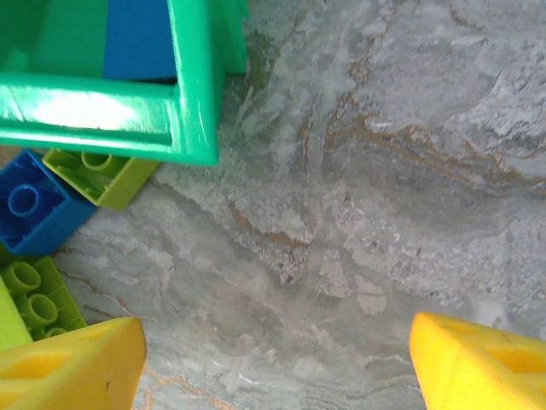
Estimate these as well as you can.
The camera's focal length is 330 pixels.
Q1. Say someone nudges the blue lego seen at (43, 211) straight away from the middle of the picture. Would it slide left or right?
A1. Left

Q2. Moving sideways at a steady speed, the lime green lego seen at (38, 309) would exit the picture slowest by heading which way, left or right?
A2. Right

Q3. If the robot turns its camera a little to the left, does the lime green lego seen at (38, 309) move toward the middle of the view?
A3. Yes

